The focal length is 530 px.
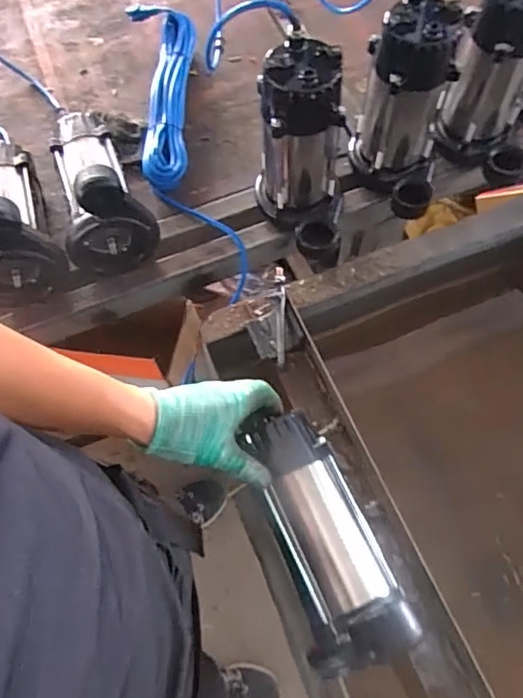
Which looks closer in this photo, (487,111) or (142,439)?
(142,439)

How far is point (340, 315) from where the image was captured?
0.774 meters

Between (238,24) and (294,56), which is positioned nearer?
(294,56)

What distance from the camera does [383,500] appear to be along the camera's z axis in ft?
2.011

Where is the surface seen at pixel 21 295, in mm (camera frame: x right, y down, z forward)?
(-319, -71, 696)

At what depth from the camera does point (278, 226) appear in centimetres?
74.8

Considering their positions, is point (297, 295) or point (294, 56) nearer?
point (294, 56)

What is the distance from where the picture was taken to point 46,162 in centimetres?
79.7

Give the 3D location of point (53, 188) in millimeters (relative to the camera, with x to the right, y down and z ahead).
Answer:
(-317, -243, 796)

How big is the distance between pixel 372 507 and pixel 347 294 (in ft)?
0.904

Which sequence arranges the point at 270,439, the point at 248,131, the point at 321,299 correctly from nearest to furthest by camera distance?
the point at 270,439 < the point at 321,299 < the point at 248,131

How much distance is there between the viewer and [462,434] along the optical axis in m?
0.788

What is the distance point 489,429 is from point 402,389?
133 millimetres

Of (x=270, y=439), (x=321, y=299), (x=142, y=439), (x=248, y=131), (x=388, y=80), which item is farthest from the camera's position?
(x=248, y=131)

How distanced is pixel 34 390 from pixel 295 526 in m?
0.276

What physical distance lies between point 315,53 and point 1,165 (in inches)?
17.47

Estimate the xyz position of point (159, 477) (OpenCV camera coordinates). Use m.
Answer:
(-0.263, 0.329, 1.377)

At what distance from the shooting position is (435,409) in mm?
795

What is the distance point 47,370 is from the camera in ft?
1.416

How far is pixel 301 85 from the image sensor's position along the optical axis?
0.555 meters

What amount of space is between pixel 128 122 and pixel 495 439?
0.735 m

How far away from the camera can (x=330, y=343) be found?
2.752ft

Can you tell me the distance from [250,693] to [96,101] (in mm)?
1201
